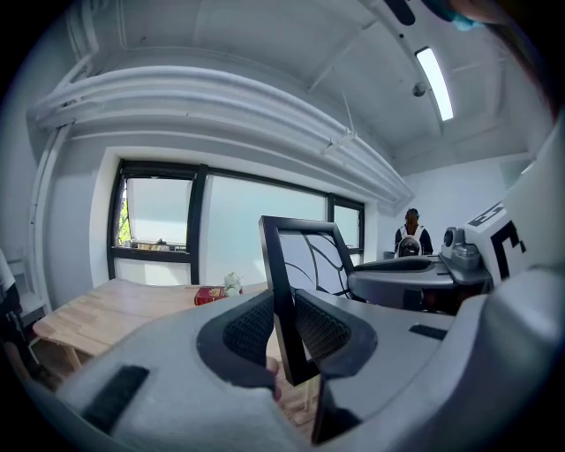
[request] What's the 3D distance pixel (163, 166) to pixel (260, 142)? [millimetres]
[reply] Straight line: 964 mm.
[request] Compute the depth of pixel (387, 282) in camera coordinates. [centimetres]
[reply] Somewhere near 8.8 cm.
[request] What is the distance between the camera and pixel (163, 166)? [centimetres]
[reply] Around 95.5 cm.
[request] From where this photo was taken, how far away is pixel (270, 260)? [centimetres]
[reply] I'd estimate 11.3 cm.
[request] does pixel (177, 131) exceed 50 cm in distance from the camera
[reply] yes
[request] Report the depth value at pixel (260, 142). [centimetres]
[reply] I'd estimate 111.8 cm.
